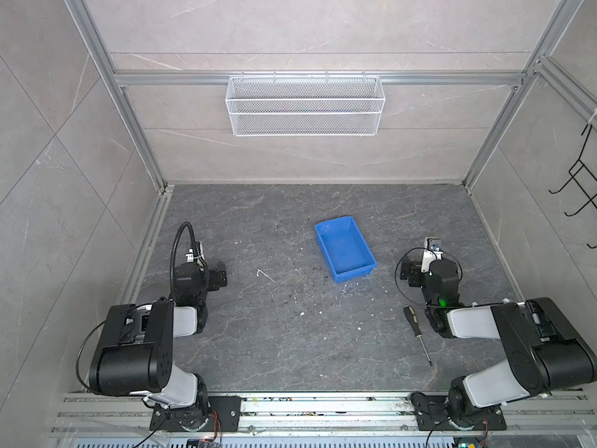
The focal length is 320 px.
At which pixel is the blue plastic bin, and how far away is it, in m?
(346, 251), 1.007 m
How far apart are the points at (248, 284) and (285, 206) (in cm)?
32.1
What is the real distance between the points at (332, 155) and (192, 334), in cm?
76.2
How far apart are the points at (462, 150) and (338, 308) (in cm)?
73.2
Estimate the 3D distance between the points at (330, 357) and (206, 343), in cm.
33.0
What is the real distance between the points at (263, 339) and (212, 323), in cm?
14.9
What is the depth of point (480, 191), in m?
1.28
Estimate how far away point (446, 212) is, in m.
1.16
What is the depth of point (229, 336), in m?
0.87
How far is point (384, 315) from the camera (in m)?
0.91
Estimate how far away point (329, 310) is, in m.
0.92
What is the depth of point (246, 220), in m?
1.12
